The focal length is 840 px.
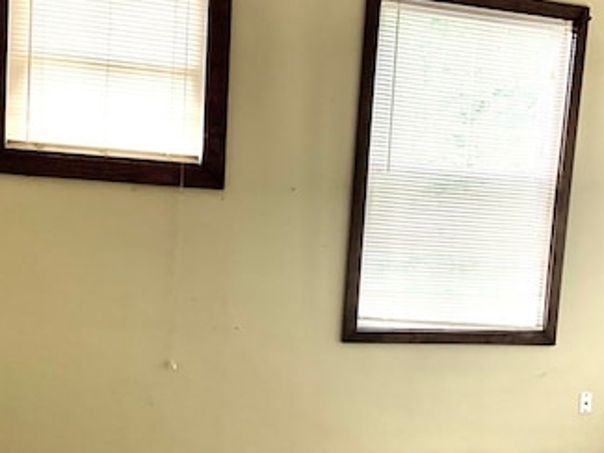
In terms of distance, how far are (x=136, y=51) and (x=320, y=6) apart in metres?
0.84

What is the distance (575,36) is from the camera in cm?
410

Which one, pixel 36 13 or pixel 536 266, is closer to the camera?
pixel 36 13

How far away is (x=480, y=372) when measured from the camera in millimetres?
4125

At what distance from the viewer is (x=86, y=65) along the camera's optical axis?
3571mm

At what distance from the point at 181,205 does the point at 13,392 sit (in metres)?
1.07

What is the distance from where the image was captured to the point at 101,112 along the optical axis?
11.8 ft

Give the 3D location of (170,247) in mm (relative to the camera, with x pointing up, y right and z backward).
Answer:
(-96, -578, -3718)

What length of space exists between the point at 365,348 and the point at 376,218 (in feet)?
2.05

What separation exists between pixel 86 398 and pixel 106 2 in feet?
5.56

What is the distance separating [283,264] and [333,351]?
1.59ft

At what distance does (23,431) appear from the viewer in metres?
3.64

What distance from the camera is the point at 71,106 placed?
11.7 ft

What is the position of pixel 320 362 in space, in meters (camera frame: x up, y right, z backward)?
(-0.64, 0.09, -3.92)

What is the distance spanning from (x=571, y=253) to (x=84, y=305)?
2.38 m

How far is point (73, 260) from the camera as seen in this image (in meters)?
3.63

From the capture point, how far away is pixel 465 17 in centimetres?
397

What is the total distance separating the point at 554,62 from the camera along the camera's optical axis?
4.10m

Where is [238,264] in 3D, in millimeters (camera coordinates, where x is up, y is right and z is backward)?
(-174, -283, -3796)
